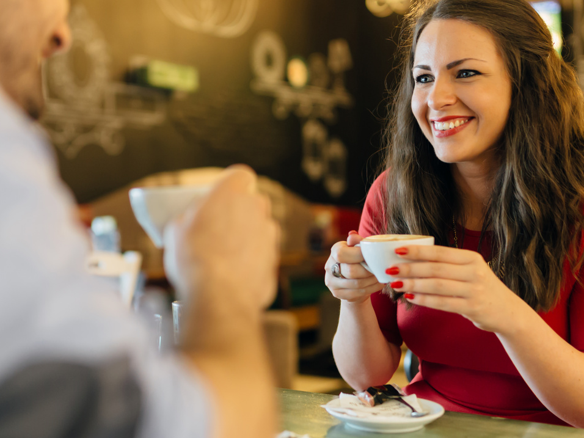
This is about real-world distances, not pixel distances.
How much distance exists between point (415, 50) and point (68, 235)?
4.78 ft

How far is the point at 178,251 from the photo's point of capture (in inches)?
24.7

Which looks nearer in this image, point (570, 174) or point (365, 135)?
point (570, 174)

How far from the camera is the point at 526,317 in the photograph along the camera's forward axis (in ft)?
4.34

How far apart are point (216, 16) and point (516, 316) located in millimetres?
5991

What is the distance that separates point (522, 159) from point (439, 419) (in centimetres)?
62

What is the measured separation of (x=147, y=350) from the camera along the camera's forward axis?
475 millimetres

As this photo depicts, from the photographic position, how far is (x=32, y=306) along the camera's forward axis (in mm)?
423

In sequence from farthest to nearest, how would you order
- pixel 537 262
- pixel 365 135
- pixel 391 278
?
pixel 365 135 → pixel 537 262 → pixel 391 278

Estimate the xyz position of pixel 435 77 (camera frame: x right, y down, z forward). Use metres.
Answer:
(0.30, -0.30, 1.72)

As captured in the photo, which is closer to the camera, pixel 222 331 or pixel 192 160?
pixel 222 331

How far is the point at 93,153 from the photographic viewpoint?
5701 millimetres

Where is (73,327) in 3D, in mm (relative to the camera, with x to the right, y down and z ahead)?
(-123, 61, 431)

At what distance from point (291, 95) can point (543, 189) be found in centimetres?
634

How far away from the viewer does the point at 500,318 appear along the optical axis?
1.29m

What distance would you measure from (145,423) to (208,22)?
6.63 m

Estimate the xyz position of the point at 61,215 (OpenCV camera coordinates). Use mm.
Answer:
(-141, -2, 471)

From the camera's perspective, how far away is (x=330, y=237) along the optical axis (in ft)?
26.1

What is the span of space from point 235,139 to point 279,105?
0.81 meters

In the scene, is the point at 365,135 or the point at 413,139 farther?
the point at 365,135

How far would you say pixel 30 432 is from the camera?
1.38ft

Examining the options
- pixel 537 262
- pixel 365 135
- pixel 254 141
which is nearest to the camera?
pixel 537 262

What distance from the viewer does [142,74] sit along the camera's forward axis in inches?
236
